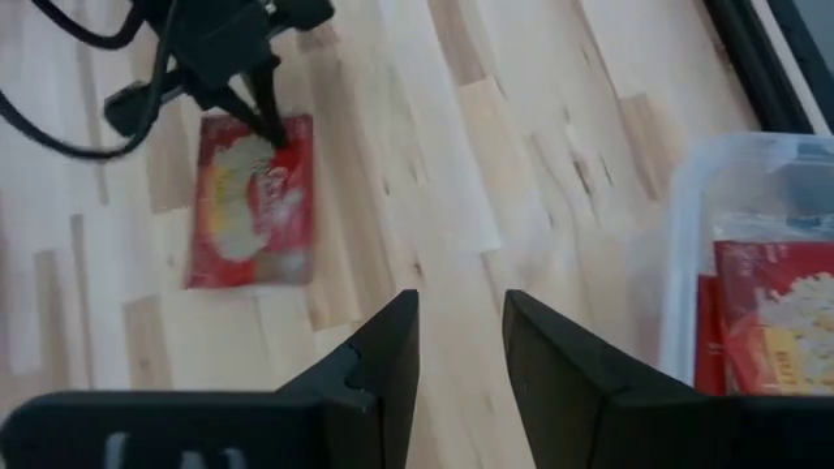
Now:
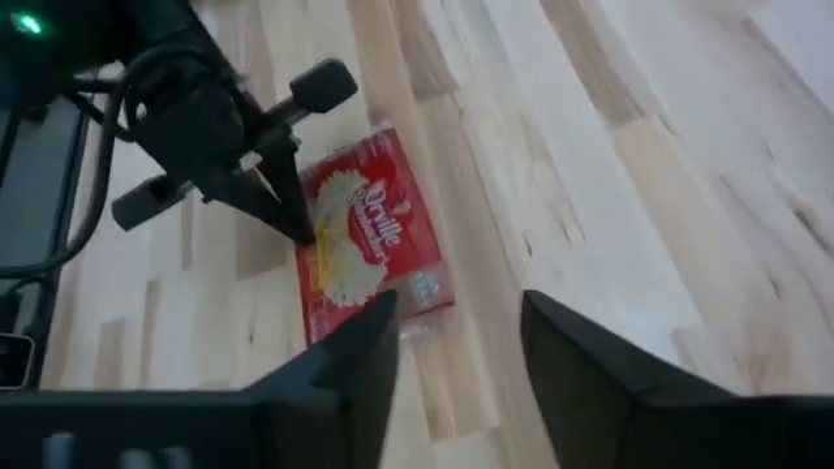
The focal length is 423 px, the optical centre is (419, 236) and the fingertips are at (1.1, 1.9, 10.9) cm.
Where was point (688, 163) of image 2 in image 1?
[510, 121]
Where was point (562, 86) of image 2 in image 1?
[424, 46]
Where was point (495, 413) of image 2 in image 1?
[357, 310]
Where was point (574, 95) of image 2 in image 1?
[432, 56]
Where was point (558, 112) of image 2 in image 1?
[418, 71]
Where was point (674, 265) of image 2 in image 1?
[489, 204]
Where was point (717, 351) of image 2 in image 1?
[508, 265]
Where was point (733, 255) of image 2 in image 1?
[529, 197]
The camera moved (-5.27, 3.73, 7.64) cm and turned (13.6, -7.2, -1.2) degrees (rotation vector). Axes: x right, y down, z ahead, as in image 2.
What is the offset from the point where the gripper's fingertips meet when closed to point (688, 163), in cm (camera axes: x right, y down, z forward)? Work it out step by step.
Match in image 1: (510, 121)
Lens distortion: small
With the camera's turn undone = (510, 121) rotated by (-13.6, 7.2, 1.2) degrees = (565, 225)
Disparity in x = 565 - 688 = -123 px
Pixels from centre = 565 - 419 = 146 px
Depth = (focal length · move right - pixels from centre · move ahead) / disparity = (423 · (-5.27) - 146 · 7.64) / (-123) = (-2229.21 - 1115.44) / (-123) = -3344.65 / (-123) = 27.2 cm
Right of the camera ≈ 17.5 cm
Down from the camera ≈ -4.7 cm
From the fingertips = (right, down, depth) - fingertips = (17.5, -4.7, 27.2) - (1.1, 1.9, 10.9) = (16.4, -6.6, 16.3) cm
Between the fingers? no
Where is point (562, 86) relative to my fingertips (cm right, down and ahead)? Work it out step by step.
Match in image 1: (424, 46)
Lens distortion: small
With the camera's turn undone = (424, 46) rotated by (-13.6, 7.2, 1.2) degrees = (478, 156)
Disparity in x = 478 - 562 = -84 px
Pixels from centre = 478 - 419 = 59 px
Depth = (focal length · move right - pixels from centre · move ahead) / disparity = (423 · (-5.27) - 59 · 7.64) / (-84) = (-2229.21 - 450.76) / (-84) = -2679.97 / (-84) = 31.9 cm
Right of the camera = (x - centre x) · depth / focal length = (562 - 419) · 31.9 / 423 = 10.8 cm
Down from the camera = (y - centre y) · depth / focal length = (86 - 236) · 31.9 / 423 = -11.3 cm
From the fingertips = (right, down, depth) - fingertips = (10.8, -11.3, 31.9) - (1.1, 1.9, 10.9) = (9.7, -13.2, 21.0) cm
Between the fingers? no
